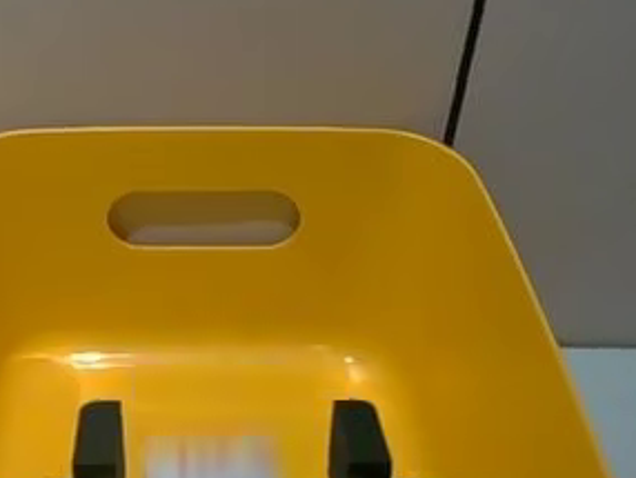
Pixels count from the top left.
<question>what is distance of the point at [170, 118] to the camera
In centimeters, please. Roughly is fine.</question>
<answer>About 34cm.</answer>
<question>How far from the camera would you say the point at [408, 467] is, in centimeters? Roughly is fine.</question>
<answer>About 37cm.</answer>
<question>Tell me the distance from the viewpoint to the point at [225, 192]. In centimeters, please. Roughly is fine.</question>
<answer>About 36cm.</answer>
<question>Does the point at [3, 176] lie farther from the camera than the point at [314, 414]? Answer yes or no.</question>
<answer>No.</answer>
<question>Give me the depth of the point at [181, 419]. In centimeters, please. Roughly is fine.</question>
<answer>About 38cm.</answer>
